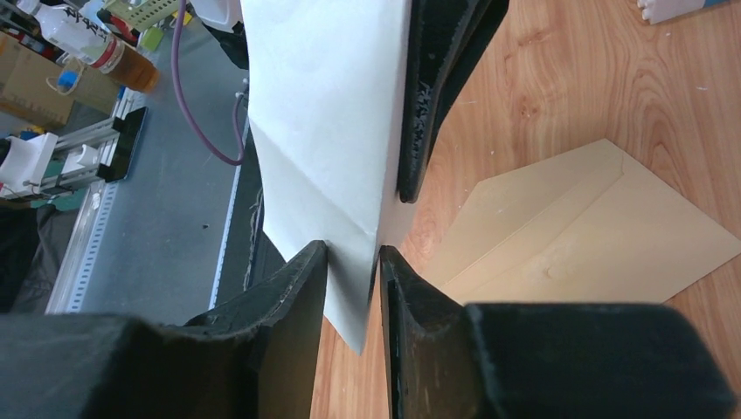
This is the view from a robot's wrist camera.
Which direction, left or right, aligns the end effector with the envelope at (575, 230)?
right
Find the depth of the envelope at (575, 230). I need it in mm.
323
